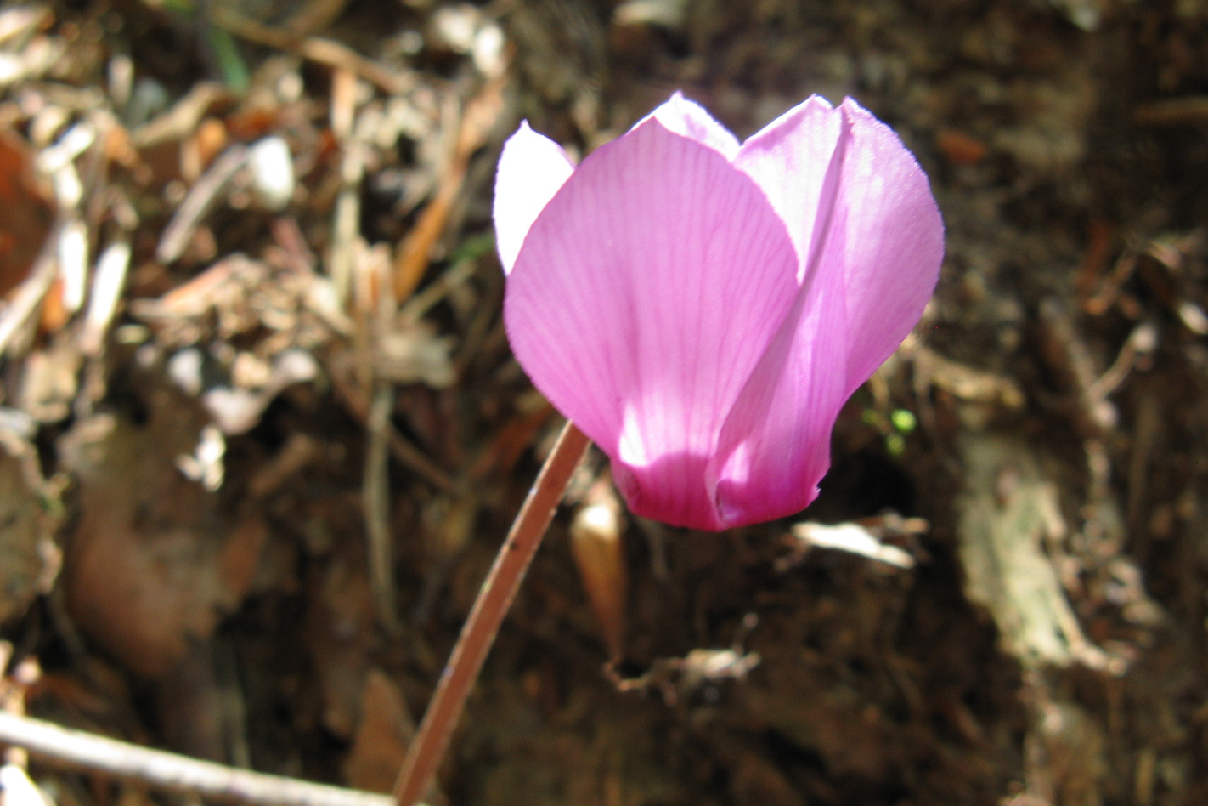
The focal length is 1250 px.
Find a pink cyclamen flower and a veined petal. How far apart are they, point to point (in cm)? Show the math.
Pink cyclamen flower: at (714, 295), depth ≈ 6.0 cm
Veined petal: at (834, 320), depth ≈ 6.1 cm
Offset in the image plane ≈ 0.6 cm
Depth offset = 6.1 − 6.0 = 0.1 cm
Total distance = √(offset in the image plane² + depth offset²) = √(0.6² + 0.1²) = 0.6 cm
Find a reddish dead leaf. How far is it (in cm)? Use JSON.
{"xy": [149, 542], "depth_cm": 9.5}
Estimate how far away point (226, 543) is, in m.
0.096
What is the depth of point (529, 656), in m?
0.098
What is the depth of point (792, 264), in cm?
5.9
